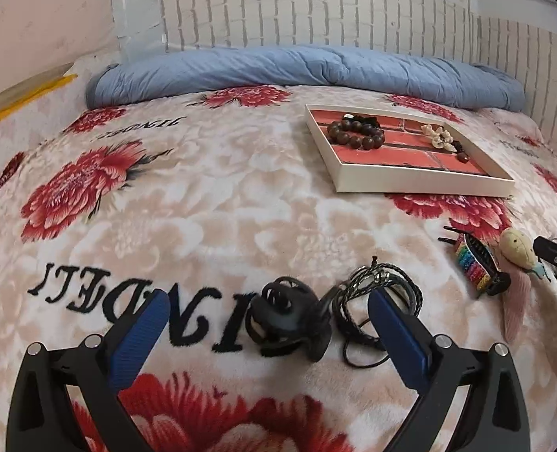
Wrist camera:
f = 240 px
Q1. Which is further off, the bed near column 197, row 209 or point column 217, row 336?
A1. That would be the bed near column 197, row 209.

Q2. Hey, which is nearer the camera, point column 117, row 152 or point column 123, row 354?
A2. Point column 123, row 354 sits closer.

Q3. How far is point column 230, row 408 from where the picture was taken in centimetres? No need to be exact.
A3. Maybe 11 cm.

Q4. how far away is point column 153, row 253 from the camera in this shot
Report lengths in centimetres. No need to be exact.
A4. Maybe 19 cm.

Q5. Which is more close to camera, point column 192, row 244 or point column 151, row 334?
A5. Point column 151, row 334 is in front.

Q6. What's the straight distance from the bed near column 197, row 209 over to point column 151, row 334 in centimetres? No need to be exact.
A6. Close to 17 cm.

